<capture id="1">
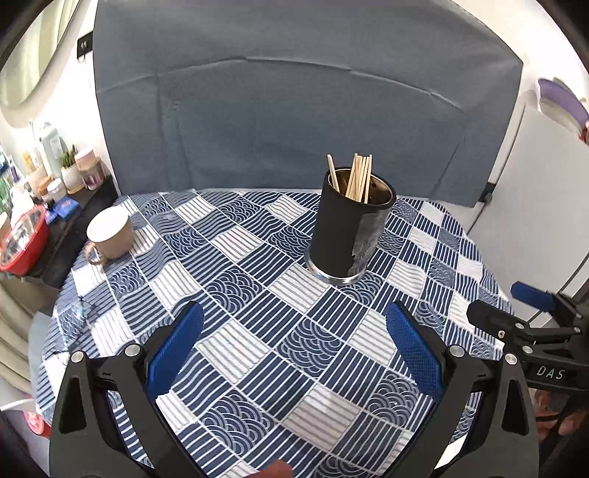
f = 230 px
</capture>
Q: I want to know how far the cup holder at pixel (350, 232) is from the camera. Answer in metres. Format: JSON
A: {"value_m": 0.303}
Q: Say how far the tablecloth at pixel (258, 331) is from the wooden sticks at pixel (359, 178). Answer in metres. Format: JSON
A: {"value_m": 0.279}
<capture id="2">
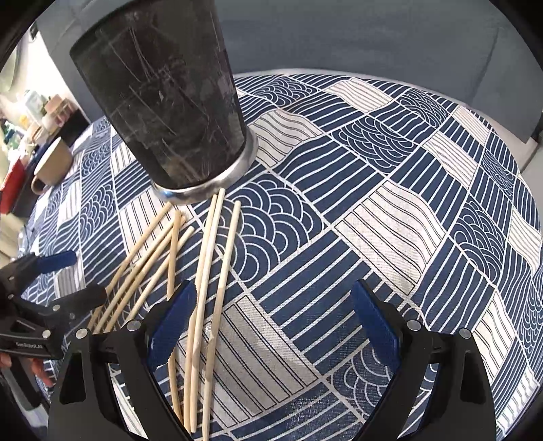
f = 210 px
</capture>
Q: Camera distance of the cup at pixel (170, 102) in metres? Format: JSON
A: {"value_m": 0.099}
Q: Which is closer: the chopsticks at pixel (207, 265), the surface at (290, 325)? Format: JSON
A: {"value": "surface at (290, 325)"}
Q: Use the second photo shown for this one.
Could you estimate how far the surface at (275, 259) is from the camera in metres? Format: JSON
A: {"value_m": 0.141}
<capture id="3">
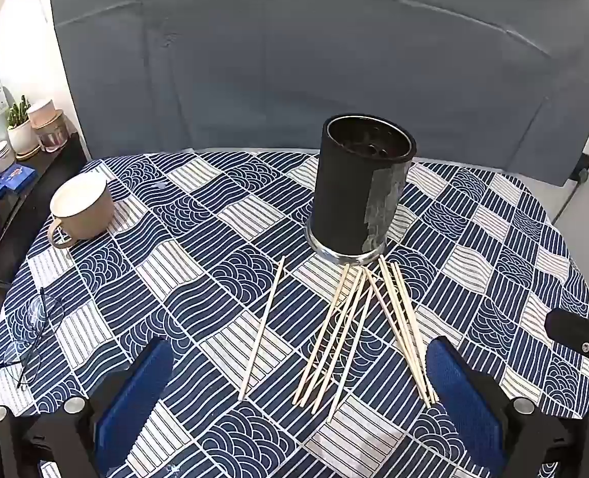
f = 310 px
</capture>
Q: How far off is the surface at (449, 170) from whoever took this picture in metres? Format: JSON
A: {"value_m": 0.586}
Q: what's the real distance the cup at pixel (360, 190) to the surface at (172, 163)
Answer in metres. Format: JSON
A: {"value_m": 0.384}
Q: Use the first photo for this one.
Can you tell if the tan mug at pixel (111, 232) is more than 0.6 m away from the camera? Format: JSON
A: {"value": false}
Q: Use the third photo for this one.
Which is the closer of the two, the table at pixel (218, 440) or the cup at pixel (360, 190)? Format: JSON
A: {"value": "table"}
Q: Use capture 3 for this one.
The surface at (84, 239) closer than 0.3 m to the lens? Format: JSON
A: {"value": false}
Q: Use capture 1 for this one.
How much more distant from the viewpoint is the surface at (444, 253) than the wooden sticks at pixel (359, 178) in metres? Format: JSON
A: {"value_m": 0.126}
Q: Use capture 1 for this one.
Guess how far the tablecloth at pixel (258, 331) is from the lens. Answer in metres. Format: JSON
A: {"value_m": 0.305}
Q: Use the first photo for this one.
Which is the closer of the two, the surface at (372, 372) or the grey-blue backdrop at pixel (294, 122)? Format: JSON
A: {"value": "surface at (372, 372)"}
